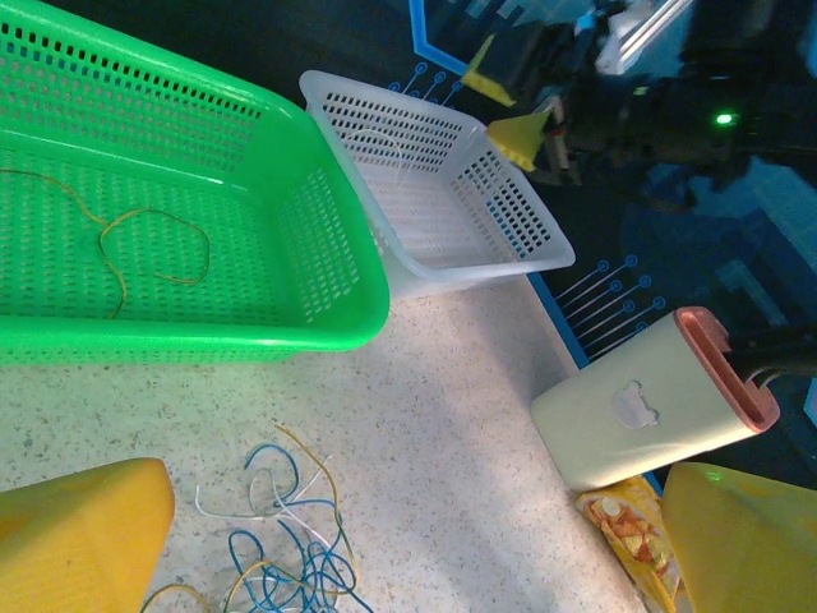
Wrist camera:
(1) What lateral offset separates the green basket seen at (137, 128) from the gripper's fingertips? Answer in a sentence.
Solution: I'd say 23.7 centimeters to the left.
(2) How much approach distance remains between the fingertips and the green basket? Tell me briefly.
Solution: Approximately 36.7 centimeters.
